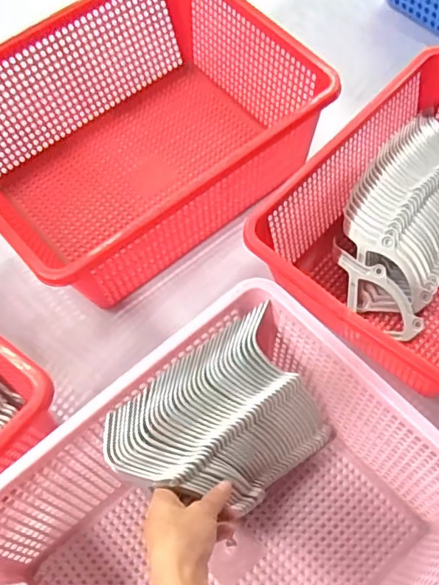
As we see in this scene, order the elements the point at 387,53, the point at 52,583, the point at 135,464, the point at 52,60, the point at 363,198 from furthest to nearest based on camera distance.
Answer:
the point at 387,53
the point at 52,60
the point at 363,198
the point at 52,583
the point at 135,464

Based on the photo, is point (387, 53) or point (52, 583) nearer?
point (52, 583)

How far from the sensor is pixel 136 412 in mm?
468

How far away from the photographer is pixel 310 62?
0.635 metres

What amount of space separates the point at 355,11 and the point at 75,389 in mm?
693

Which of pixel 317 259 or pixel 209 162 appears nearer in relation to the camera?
pixel 317 259

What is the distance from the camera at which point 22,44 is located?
2.345 feet

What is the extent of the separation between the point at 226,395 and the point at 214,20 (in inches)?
19.72

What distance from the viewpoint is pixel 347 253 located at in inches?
24.61

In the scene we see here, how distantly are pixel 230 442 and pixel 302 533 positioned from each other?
0.121 metres

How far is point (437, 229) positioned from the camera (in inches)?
23.88

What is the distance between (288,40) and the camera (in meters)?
0.647

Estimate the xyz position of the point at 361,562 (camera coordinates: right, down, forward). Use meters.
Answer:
(0.136, 0.261, 0.468)

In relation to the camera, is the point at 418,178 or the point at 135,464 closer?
the point at 135,464

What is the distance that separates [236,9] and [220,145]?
150mm

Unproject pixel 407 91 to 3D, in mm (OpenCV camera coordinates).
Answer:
(222, -229, 649)

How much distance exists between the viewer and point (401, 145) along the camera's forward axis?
634 mm

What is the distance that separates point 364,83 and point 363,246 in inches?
12.26

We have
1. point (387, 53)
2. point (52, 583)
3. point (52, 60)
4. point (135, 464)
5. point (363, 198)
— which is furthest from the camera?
point (387, 53)

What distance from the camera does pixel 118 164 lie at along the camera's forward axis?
76.8cm

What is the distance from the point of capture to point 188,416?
47.8cm

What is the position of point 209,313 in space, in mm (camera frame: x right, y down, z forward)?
(-7, 21, 489)

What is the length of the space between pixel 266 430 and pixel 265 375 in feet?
0.174
